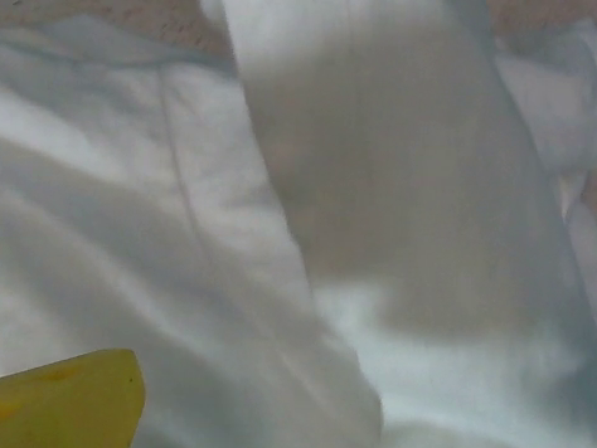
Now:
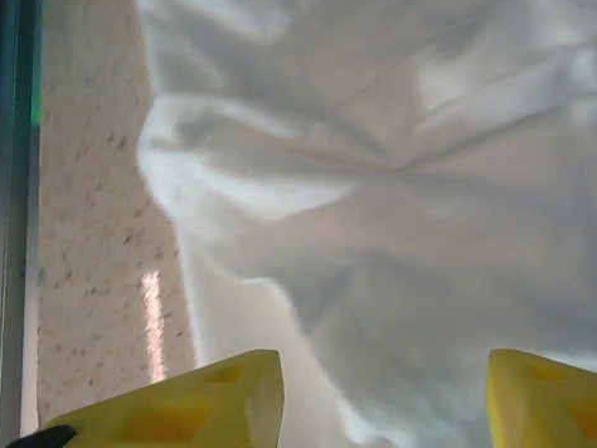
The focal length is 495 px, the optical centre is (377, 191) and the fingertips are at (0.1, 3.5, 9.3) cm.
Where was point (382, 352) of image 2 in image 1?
out of view
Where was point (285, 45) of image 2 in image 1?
[164, 186]
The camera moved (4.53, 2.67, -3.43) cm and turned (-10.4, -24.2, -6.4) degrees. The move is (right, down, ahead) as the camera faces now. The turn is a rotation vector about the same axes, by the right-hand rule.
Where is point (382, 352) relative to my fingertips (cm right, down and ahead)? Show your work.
In image 1: out of view, so can't triangulate
Depth ≈ 18.2 cm
Right of the camera = (x − centre x) × depth ÷ focal length = (382 − 377) × 18.2 ÷ 495 = 0.2 cm
Down from the camera = (y − centre y) × depth ÷ focal length = (352 − 191) × 18.2 ÷ 495 = 5.9 cm
From the fingertips = (right, down, depth) − fingertips = (0.2, 5.9, 18.2) − (0.1, 3.5, 9.3) = (0.1, 2.4, 8.9) cm
Between the fingers? no
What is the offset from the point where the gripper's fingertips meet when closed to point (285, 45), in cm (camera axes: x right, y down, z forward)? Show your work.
In image 1: (164, 186)
Lens distortion: small
Corrected for the turn = (164, 186) rotated by (10.4, 24.2, 6.4) degrees = (390, 87)
Shift in x = 390 − 285 = 105 px
Pixels from centre = 390 − 377 = 13 px
Depth = (focal length × move right − pixels from centre × move ahead) ÷ shift = (495 × 4.53 − 13 × (-3.43)) ÷ 105 = (2242.35 − (-44.59)) ÷ 105 = 2286.94 ÷ 105 = 21.8 cm
Right of the camera = (x − centre x) × depth ÷ focal length = (285 − 377) × 21.8 ÷ 495 = -4.1 cm
Down from the camera = (y − centre y) × depth ÷ focal length = (45 − 191) × 21.8 ÷ 495 = -6.4 cm
From the fingertips = (right, down, depth) − fingertips = (-4.1, -6.4, 21.8) − (0.1, 3.5, 9.3) = (-4.2, -9.9, 12.5) cm
Between the fingers? no
